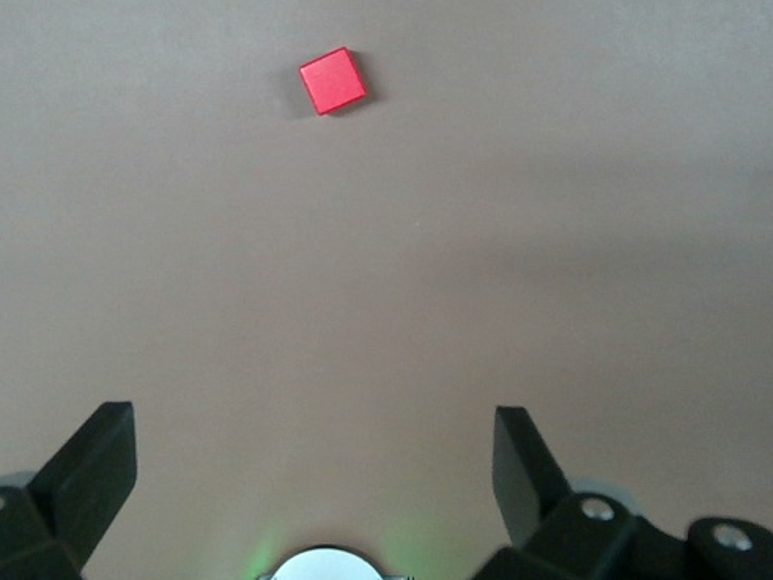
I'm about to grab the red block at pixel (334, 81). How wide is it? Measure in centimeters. Roughly 4.8 centimetres
